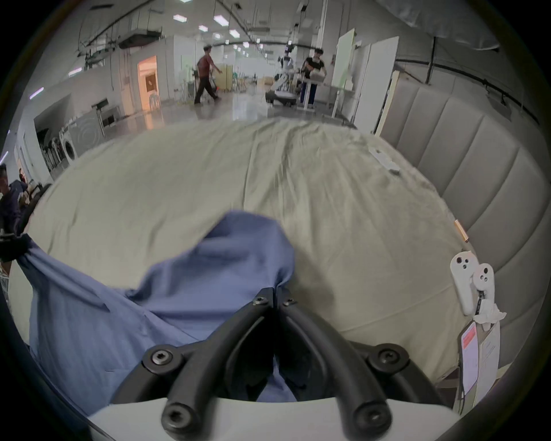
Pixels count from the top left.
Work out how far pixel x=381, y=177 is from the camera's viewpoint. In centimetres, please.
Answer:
36.5 centimetres
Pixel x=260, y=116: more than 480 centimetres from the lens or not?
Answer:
no
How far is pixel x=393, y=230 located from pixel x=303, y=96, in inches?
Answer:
173.6 inches
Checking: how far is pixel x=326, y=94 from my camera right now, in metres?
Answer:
3.651 metres
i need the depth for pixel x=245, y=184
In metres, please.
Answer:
0.294 metres
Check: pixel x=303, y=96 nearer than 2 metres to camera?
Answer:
no
